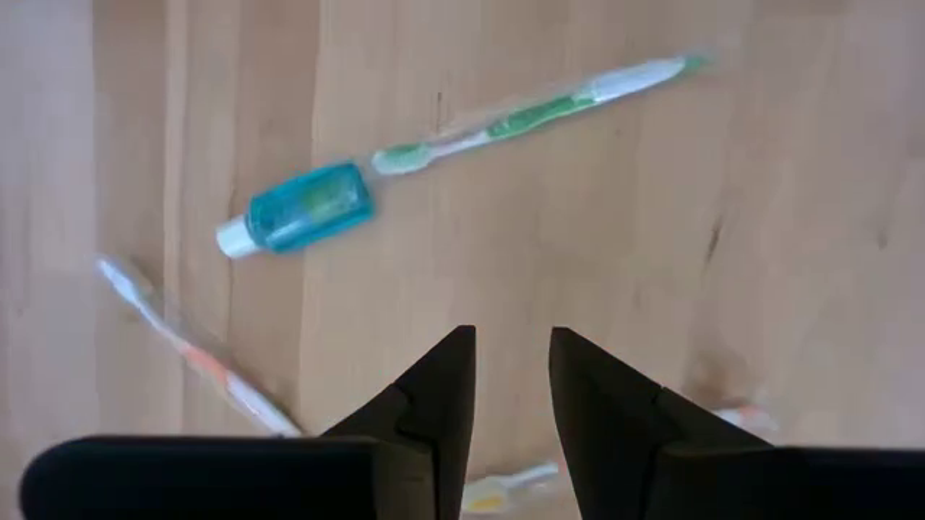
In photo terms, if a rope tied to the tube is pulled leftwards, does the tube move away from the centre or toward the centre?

away from the centre

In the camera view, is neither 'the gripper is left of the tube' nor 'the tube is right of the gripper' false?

no

